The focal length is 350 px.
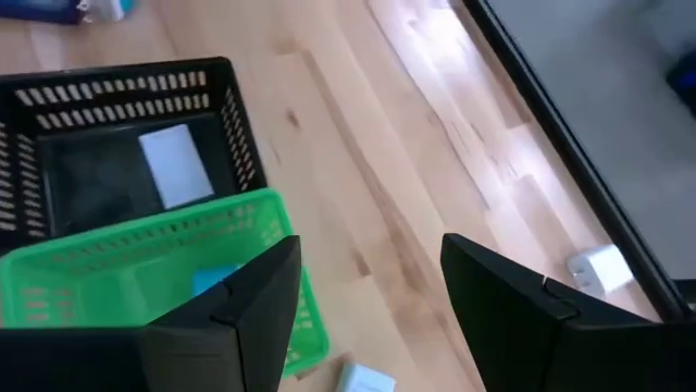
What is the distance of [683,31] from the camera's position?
2.365 m

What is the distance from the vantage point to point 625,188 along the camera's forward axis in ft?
5.674

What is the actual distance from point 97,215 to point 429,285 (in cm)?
26.5

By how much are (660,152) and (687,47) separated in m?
1.010

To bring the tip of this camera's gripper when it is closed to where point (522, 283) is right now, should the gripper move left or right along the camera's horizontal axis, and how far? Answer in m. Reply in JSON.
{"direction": "right", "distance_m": 0.026}

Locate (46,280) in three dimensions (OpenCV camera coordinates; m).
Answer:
(-0.176, 0.050, 0.205)

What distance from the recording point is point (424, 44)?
0.405 metres

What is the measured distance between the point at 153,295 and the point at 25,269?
7.5 cm

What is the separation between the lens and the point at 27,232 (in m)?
0.217

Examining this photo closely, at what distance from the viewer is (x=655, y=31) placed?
227.9cm

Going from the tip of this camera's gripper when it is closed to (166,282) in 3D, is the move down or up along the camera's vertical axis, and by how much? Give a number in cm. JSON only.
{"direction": "down", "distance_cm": 4.4}

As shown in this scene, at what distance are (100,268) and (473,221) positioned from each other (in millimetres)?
309

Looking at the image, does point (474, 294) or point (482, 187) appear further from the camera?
point (482, 187)

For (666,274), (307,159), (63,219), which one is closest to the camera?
(63,219)

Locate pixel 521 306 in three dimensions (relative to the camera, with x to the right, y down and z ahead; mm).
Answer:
(34, 22, 68)

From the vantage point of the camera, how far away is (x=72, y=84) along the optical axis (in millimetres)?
233

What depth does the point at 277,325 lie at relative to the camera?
0.080 metres

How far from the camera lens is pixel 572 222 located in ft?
1.242

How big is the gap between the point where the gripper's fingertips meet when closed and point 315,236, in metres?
0.189

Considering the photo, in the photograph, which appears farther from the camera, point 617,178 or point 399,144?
point 617,178

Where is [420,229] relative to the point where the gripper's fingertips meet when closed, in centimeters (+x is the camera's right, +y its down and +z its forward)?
(5.8, 1.3, 21.5)

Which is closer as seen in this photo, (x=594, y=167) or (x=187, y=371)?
(x=187, y=371)

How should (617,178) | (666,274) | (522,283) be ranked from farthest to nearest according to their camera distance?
1. (617,178)
2. (666,274)
3. (522,283)

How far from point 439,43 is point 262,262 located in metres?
0.403

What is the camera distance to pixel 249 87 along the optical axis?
32.3 centimetres

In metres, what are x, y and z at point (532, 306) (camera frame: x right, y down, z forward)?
(0.034, 0.021, 0.064)

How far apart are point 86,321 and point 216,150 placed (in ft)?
0.489
